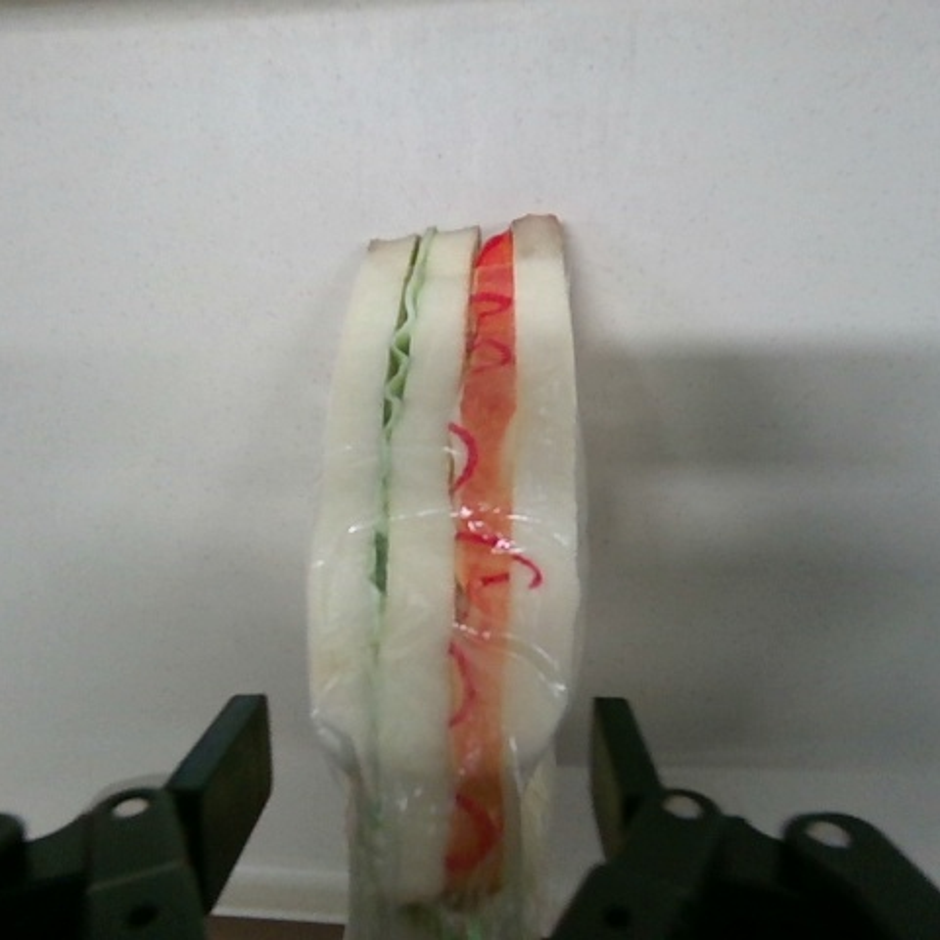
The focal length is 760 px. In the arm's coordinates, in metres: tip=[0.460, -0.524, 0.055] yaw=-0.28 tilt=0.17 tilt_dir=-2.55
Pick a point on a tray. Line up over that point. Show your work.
Tray: at (835, 210)
Where the gripper would land: (434, 723)
Offset right in the image ≈ 0.088 m
Offset up in the image ≈ 0.106 m
Image right, in the arm's axes = (cos(yaw), sin(yaw)) = (cos(-0.28), sin(-0.28)) = (0.961, -0.276)
Image up, in the arm's axes = (-sin(yaw), cos(yaw)) = (0.276, 0.961)
Move = offset right * image right + offset up * image up = 0.088 * (0.961, -0.276) + 0.106 * (0.276, 0.961) = (0.114, 0.078) m
Goal = tip + move = (0.460, -0.524) + (0.114, 0.078) = (0.574, -0.446) m
Length of the move = sqrt(0.114^2 + 0.078^2) = 0.138 m
Lined up to begin with (within 0.02 m)? 0.138 >= 0.02, so no
